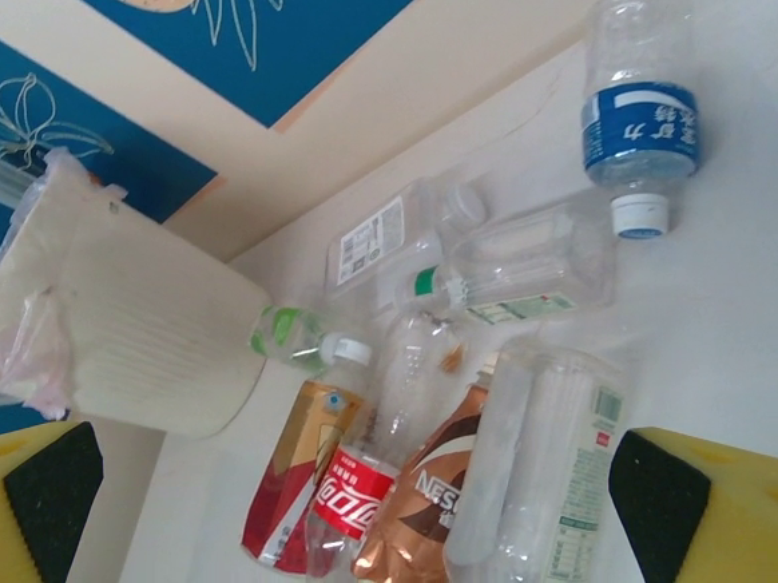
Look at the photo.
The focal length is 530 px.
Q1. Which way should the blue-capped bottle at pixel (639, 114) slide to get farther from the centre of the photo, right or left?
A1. right

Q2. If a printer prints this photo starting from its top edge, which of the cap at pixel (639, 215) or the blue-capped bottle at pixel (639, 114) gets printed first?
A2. the blue-capped bottle

